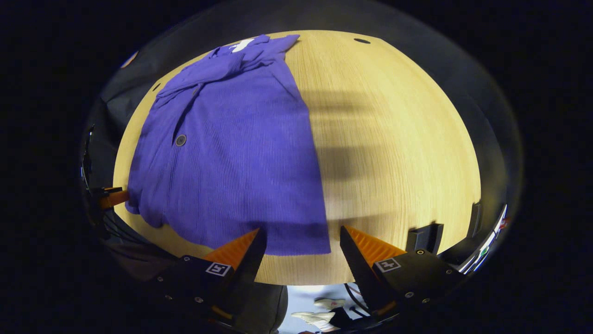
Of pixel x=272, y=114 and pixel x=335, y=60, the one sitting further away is pixel x=335, y=60.
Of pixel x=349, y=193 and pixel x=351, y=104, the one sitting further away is pixel x=351, y=104.
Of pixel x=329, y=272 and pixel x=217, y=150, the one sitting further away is pixel x=217, y=150.
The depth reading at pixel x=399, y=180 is 14.8 centimeters.
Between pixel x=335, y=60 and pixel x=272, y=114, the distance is 19.9 centimeters.
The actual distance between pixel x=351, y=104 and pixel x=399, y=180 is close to 12.9 centimeters.
